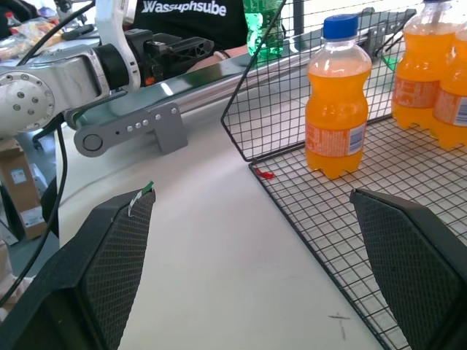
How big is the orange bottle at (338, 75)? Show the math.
True span ≈ 16.2 cm
Endpoints: (333, 178), (342, 14)
Span in pixels = √((342 − 333)² + (178 − 14)²) = 164 px
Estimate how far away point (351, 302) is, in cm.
21.0
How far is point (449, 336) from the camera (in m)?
0.06
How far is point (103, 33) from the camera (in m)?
0.33
